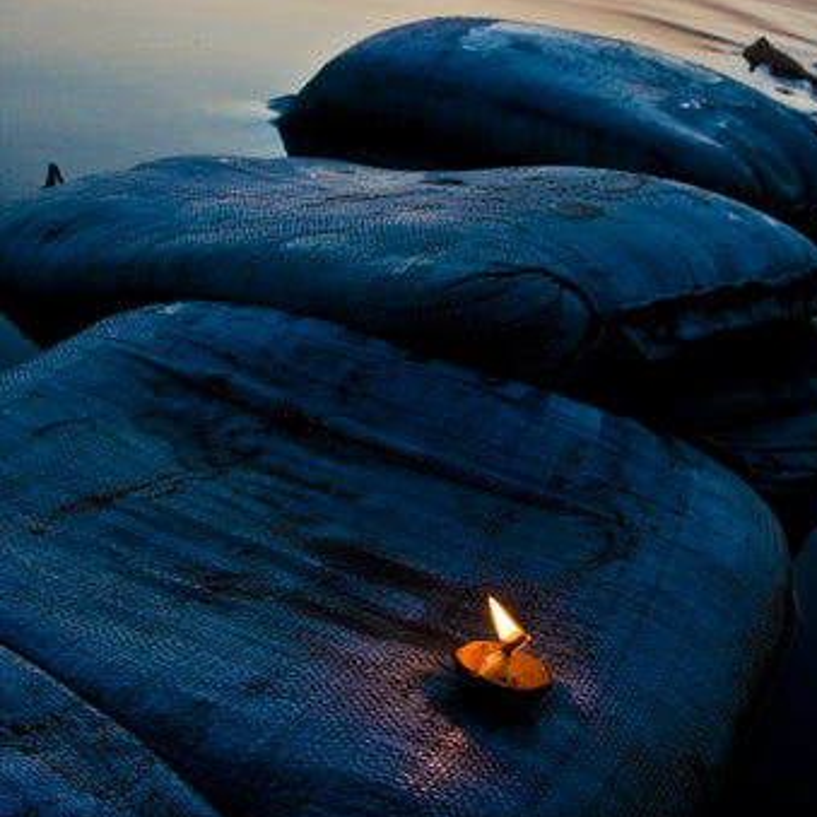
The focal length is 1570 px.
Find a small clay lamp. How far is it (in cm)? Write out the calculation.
Pixel: (502, 663)
Opposite edges: (490, 596), (529, 700)
Size in the image = √((529 − 490)² + (700 − 596)²) = 111 px
True size ≈ 6.5 cm
Depth = focal length × true size / size in the image = 1570 × 6.5 / 111 = 91.9 cm
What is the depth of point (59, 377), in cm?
115.2
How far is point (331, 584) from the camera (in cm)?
99.4
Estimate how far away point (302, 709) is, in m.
0.90
